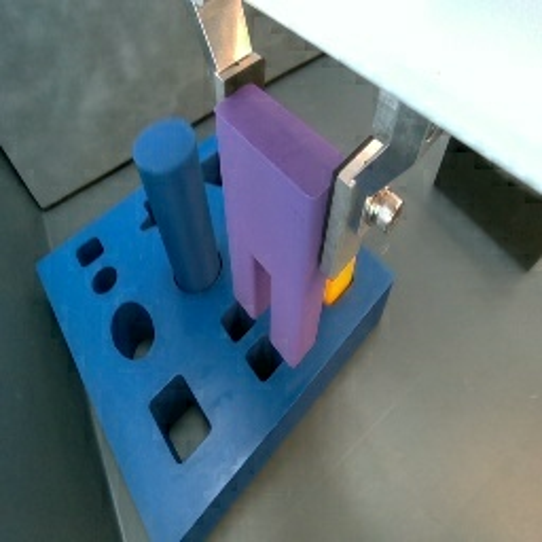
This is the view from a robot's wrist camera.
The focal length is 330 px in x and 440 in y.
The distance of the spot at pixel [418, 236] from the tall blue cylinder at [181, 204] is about 26.4 centimetres.
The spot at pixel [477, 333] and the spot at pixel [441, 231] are 9.4 centimetres apart.
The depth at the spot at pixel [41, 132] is 39.3 centimetres.
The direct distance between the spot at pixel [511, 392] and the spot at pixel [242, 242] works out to 26.2 centimetres.
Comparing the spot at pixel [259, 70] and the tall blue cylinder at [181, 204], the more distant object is the tall blue cylinder at [181, 204].
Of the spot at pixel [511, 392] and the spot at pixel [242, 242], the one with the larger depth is the spot at pixel [511, 392].
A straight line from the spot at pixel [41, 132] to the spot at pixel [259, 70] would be 36.5 centimetres long.
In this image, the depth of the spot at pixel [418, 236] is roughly 36.0 centimetres.
